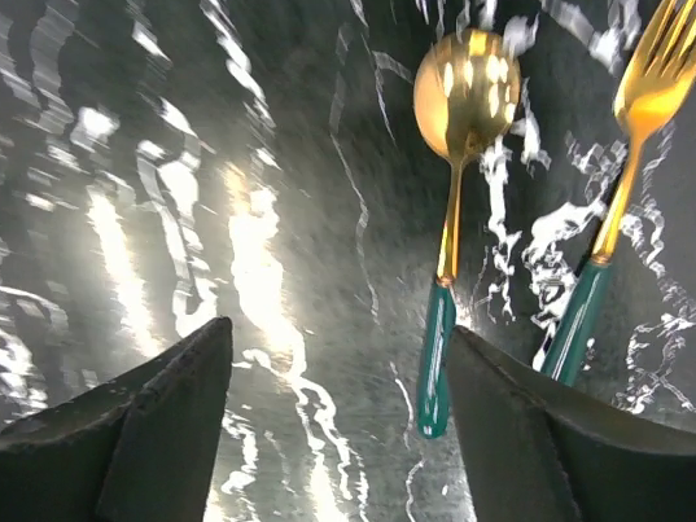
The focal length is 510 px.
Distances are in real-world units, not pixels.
Euclidean point (202, 97)–point (275, 147)	39 millimetres.
depth to point (202, 97)	226 millimetres.
further back: point (438, 494) or point (275, 147)	Point (438, 494).
point-to-point distance point (465, 124)–point (438, 494)	198 millimetres.
point (666, 92) depth (from camera)	193 millimetres.
farthest of point (465, 124) and point (222, 299)	Point (222, 299).
